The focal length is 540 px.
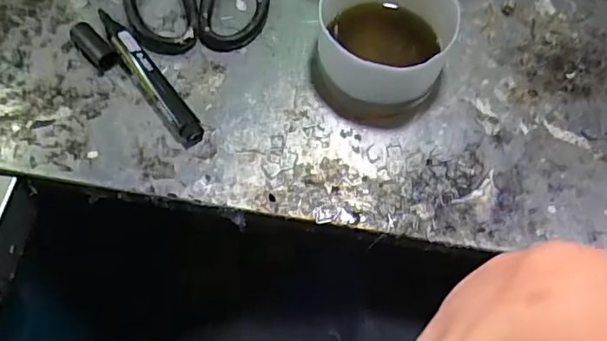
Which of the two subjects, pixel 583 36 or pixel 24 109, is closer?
pixel 24 109

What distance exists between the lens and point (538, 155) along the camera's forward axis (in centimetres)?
37.9

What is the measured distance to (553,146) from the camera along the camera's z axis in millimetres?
382

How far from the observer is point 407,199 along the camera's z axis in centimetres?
36.2

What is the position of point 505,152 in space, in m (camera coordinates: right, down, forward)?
(0.145, -0.013, 0.380)

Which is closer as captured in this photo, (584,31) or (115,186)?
(115,186)

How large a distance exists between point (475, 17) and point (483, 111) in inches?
3.40

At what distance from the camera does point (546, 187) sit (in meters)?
0.368

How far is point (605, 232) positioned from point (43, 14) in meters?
0.435

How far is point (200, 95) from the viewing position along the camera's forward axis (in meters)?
0.390

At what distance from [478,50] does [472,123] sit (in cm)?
6.5

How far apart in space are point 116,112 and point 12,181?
0.263 ft

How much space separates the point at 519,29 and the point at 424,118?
0.117 meters

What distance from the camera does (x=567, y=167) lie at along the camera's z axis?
37.3 cm

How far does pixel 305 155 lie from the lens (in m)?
0.375

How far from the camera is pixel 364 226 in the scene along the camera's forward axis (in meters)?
0.356

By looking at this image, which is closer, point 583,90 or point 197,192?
point 197,192

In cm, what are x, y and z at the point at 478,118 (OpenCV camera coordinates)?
(12.8, -3.8, 38.9)

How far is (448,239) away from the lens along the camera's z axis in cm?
35.2

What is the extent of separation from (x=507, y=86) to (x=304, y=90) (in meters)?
0.154

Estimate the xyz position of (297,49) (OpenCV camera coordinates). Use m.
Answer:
(-0.004, -0.091, 0.410)
